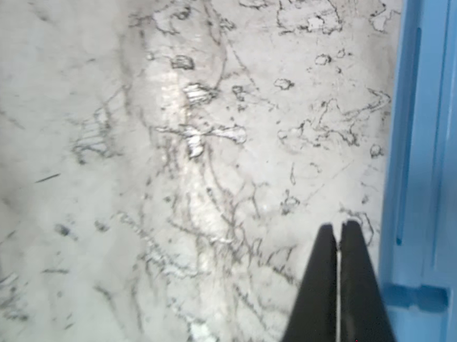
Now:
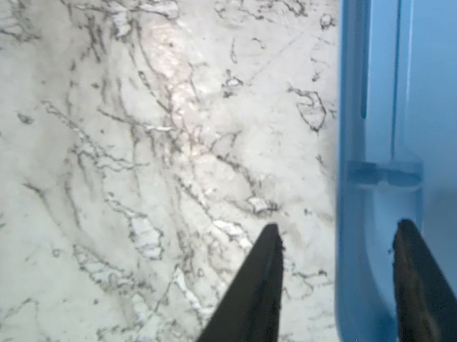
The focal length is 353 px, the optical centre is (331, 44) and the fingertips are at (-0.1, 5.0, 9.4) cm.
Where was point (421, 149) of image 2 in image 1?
[449, 276]
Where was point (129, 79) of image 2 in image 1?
[198, 194]
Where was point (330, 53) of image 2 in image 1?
[378, 178]
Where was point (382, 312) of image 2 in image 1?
out of view
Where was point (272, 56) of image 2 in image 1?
[326, 179]
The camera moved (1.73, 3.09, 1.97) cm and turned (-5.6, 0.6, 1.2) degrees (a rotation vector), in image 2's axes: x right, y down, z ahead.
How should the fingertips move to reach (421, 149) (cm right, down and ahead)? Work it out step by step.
Same point in image 1: (449, 276)
Lens distortion: small, but non-square pixels can throw off triangulation
Depth by eye ≈ 11.0 cm
Right of the camera ≈ 2.8 cm
Down from the camera ≈ 3.1 cm
From the fingertips = (right, down, depth) - fingertips = (2.8, 3.1, 11.0) - (-0.1, 5.0, 9.4) = (2.9, -1.9, 1.6) cm
Would closing now pinch that exact spot? no
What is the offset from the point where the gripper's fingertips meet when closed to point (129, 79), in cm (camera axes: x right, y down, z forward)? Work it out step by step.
Same point in image 1: (198, 194)
Lens distortion: small, but non-square pixels can throw off triangulation
Depth by eye ≈ 12.1 cm
Right of the camera = (x - centre x) · depth / focal length = (129 - 331) · 12.1 / 353 = -6.9 cm
Down from the camera = (y - centre y) · depth / focal length = (79 - 44) · 12.1 / 353 = 1.2 cm
From the fingertips = (right, down, depth) - fingertips = (-6.9, 1.2, 12.1) - (-0.1, 5.0, 9.4) = (-6.8, -3.8, 2.7) cm
Would closing now pinch that exact spot? no
